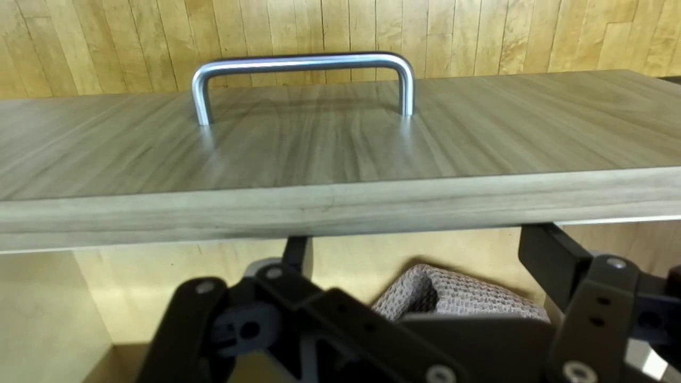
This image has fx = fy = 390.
which one closer to camera, the point at (234, 219) or the point at (500, 354)? Tell me briefly.
Answer:
Looks like the point at (500, 354).
Which one's nearer, the point at (518, 321) or the point at (149, 224)? Tell me briefly.
Answer:
The point at (518, 321) is the nearer one.
Need to know how much deeper the point at (315, 15) is than the point at (195, 363). Use centimeters. Tell me briefly.
Answer:
The point at (315, 15) is farther by 74.4 cm.
Let me know the depth of the point at (577, 279). Use centimeters. Tell me briefly.
Answer:
It's roughly 12.6 cm from the lens.
how far away is the point at (315, 15) from the point at (149, 224)
Use centimeters. Tell me briefly.
Answer:
Approximately 78.7 cm.
Work out how far the point at (577, 279) is from the point at (195, 363). Use centimeters. Tell me briefly.
Answer:
About 11.5 cm apart.
